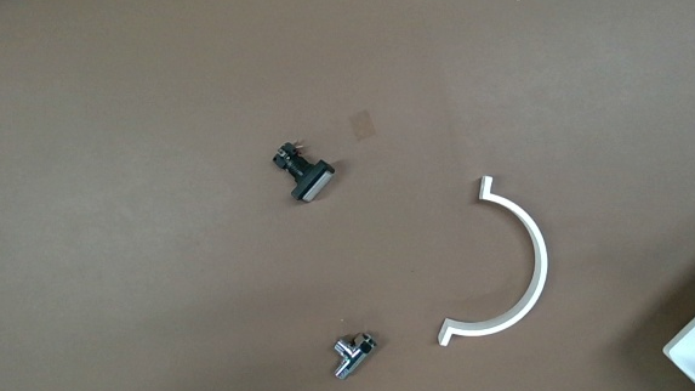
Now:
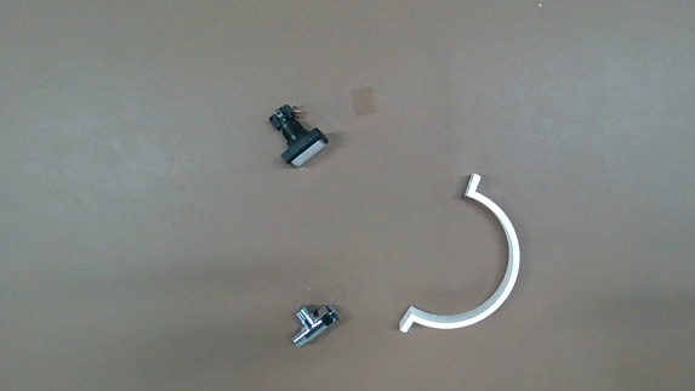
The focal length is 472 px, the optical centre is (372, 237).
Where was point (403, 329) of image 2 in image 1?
[443, 343]
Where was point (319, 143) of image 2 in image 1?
[326, 175]
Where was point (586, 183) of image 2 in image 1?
[598, 165]
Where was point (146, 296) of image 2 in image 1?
[181, 356]
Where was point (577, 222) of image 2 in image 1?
[597, 205]
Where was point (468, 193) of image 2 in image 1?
[483, 196]
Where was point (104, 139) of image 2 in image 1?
[116, 208]
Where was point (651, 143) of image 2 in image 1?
[656, 113]
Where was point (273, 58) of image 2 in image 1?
[266, 100]
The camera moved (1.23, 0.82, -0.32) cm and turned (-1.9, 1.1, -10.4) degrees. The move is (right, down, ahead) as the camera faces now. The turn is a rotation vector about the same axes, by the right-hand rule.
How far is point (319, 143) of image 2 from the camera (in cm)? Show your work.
In image 1: (326, 175)
Lens distortion: small
Without the rotation = (326, 175) rotated by (1.9, -1.1, 10.4) degrees = (330, 151)
Shift in x = 330 - 319 = 11 px
Pixels from centre = 330 - 372 = -42 px
Depth = (focal length * move right - pixels from centre * move ahead) / shift = (472 * 1.23 - (-42) * (-0.32)) / 11 = (580.56 - 13.44) / 11 = 567.12 / 11 = 51.6 cm
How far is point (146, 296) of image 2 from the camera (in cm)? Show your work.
In image 1: (181, 356)
Lens distortion: small
Without the rotation = (181, 356) rotated by (1.9, -1.1, 10.4) degrees = (155, 303)
Shift in x = 155 - 146 = 9 px, too small to triangulate
Depth by eye ~ 56.4 cm
